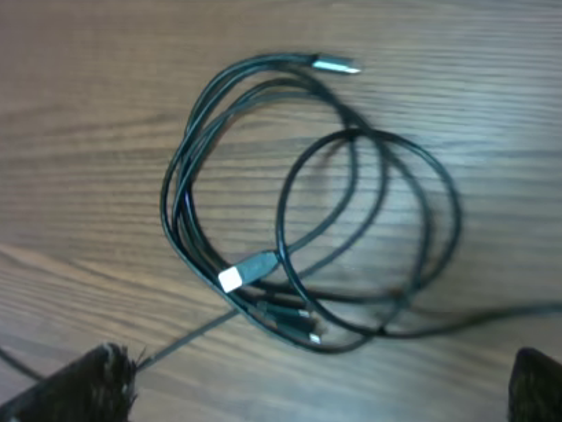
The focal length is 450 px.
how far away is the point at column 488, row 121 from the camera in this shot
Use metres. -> 0.255 m.
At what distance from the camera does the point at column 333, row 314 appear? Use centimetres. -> Depth: 29.0 cm.
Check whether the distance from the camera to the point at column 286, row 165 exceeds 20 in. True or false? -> False.
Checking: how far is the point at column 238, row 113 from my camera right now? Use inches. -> It's about 12.4 in away.
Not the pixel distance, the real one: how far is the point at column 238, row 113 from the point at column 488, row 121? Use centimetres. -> 16.5 cm or so.
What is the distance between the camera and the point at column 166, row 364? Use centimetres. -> About 33.8 cm from the camera.
